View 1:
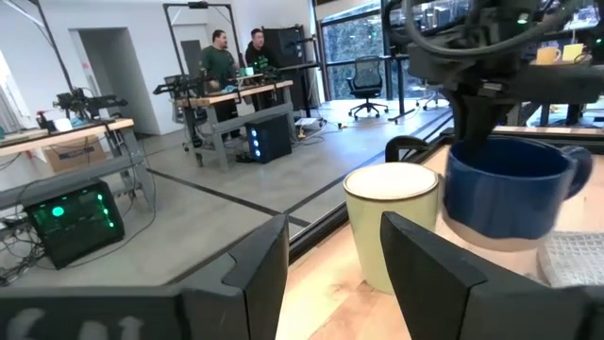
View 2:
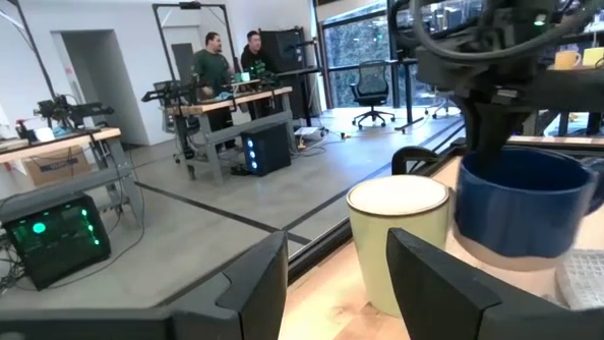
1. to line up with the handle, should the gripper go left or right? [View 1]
right
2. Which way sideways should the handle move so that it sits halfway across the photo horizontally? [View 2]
left
